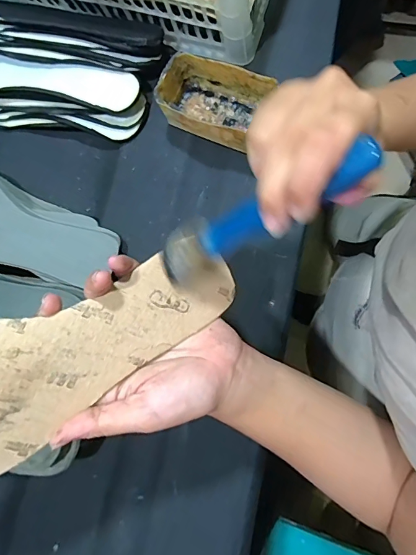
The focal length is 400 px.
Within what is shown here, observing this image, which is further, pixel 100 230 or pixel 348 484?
pixel 100 230

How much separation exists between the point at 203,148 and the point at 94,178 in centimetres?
14.3

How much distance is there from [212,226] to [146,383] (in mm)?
218

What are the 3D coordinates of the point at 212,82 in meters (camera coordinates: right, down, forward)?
(0.005, -0.231, 0.423)

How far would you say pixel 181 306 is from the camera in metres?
0.279

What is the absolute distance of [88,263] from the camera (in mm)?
434

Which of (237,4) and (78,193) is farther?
(78,193)

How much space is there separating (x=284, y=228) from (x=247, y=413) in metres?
0.145

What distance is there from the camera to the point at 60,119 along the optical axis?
45.8cm

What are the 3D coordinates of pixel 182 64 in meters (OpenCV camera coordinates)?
(-0.029, -0.239, 0.400)

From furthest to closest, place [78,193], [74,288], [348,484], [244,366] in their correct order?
[78,193]
[74,288]
[348,484]
[244,366]

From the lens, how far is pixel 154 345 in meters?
0.273

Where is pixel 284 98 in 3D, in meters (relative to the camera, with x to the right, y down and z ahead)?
(0.038, -0.091, 0.180)

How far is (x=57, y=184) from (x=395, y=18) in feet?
3.959

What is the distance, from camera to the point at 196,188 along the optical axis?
0.443m

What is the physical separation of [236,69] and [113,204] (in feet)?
0.669

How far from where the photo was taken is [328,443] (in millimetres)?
310

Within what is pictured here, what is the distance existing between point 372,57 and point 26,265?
143.9cm

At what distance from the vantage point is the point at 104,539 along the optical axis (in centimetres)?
43.8

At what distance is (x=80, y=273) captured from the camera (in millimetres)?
431

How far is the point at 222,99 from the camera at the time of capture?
43.2 centimetres

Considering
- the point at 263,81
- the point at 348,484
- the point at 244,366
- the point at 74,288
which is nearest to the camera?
the point at 244,366

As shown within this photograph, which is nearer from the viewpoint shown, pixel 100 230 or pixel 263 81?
pixel 263 81
